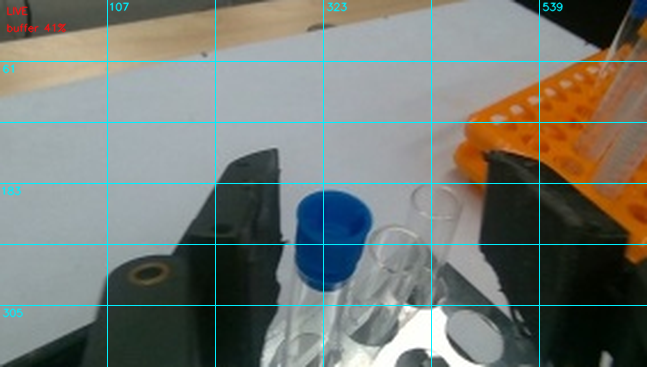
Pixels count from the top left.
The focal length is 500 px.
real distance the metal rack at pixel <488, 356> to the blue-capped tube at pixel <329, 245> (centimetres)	8.0
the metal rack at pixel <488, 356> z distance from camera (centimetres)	15.0
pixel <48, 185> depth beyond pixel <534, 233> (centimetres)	18.2
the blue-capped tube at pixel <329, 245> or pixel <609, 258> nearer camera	pixel <609, 258>
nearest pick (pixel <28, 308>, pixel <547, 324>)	pixel <547, 324>
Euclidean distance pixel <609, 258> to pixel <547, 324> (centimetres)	1.5
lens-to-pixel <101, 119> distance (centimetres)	31.2
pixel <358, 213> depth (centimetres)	10.7
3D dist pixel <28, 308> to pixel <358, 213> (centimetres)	17.9
